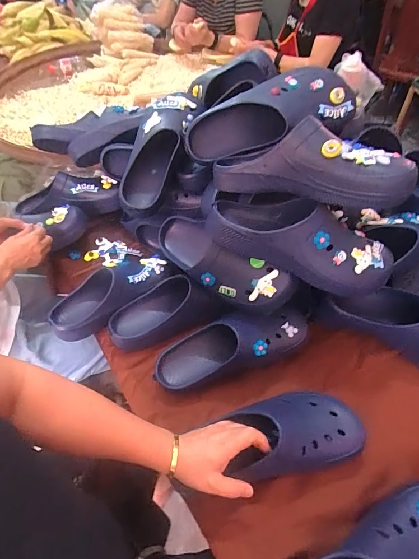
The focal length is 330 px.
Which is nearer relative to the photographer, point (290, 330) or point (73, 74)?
point (290, 330)

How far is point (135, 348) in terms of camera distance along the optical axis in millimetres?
642

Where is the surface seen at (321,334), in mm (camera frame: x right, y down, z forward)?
(217, 107, 642)

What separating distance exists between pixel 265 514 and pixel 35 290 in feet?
2.544

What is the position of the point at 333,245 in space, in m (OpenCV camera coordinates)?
(0.183, -0.050, 0.492)

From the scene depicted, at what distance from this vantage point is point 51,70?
1.673 metres

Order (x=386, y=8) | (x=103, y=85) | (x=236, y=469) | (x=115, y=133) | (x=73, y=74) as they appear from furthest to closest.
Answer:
1. (x=386, y=8)
2. (x=73, y=74)
3. (x=103, y=85)
4. (x=115, y=133)
5. (x=236, y=469)

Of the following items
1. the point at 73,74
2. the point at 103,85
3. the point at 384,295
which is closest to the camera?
the point at 384,295

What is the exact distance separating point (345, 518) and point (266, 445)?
15.3cm

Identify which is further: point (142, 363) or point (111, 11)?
point (111, 11)

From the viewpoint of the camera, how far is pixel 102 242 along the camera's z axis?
84.3cm

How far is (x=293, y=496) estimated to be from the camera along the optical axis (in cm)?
47.9

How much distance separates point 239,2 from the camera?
1.638 metres

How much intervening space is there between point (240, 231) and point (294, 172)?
11.6 centimetres

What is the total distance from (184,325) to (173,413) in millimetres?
158

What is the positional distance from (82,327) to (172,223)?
266mm

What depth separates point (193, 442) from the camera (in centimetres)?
44.3

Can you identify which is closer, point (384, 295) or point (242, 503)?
point (242, 503)

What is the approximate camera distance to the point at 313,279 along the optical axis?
516 millimetres

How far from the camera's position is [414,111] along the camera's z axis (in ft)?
7.455

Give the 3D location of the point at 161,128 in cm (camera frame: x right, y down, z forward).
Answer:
(-9.8, -30.8, 67.7)

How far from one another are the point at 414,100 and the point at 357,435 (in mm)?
2593

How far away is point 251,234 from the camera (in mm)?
505
